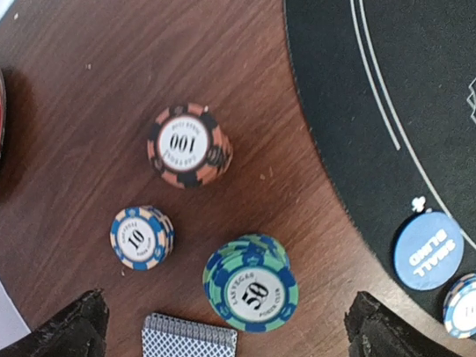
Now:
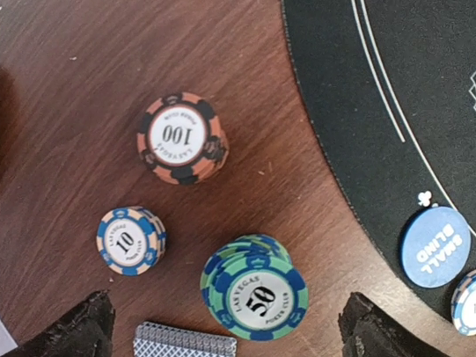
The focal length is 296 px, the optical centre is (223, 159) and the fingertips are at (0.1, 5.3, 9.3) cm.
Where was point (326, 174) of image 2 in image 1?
[323, 179]
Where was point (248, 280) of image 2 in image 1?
[244, 276]
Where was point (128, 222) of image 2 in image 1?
[139, 221]
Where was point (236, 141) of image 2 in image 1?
[239, 147]
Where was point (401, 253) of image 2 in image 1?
[394, 256]
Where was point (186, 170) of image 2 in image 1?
[191, 175]
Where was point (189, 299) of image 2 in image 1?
[195, 292]
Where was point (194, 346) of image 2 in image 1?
[197, 336]
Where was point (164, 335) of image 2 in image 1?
[171, 325]
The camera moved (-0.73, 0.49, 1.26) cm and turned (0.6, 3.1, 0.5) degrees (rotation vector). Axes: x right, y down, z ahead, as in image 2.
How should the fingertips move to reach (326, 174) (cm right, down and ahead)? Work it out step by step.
Match in image 1: (323, 179)
Lens distortion: small
Corrected for the turn = (323, 179) rotated by (-0.6, -3.1, -0.5) degrees = (306, 181)
Shift in x = 306 - 326 = -20 px
Pixels from centre = 306 - 223 = 83 px
Depth = (focal length · move right - pixels from centre · move ahead) / shift = (296 · (-0.73) - 83 · 1.26) / (-20) = (-216.08 - 104.58) / (-20) = -320.66 / (-20) = 16.0 cm
Right of the camera ≈ 5.9 cm
Down from the camera ≈ 0.8 cm
From the fingertips = (right, down, depth) - fingertips = (5.9, 0.8, 16.0) - (0.1, 5.3, 9.3) = (5.8, -4.5, 6.7) cm
Between the fingers? no
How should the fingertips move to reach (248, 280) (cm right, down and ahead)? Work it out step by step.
Match in image 1: (244, 276)
Lens distortion: small
Corrected for the turn = (244, 276) rotated by (-0.6, -3.1, -0.5) degrees = (229, 279)
Shift in x = 229 - 248 = -19 px
Pixels from centre = 229 - 223 = 6 px
Depth = (focal length · move right - pixels from centre · move ahead) / shift = (296 · (-0.73) - 6 · 1.26) / (-19) = (-216.08 - 7.56) / (-19) = -223.64 / (-19) = 11.8 cm
Right of the camera ≈ 1.0 cm
Down from the camera ≈ 5.1 cm
From the fingertips = (right, down, depth) - fingertips = (1.0, 5.1, 11.8) - (0.1, 5.3, 9.3) = (0.9, -0.2, 2.5) cm
Between the fingers? no
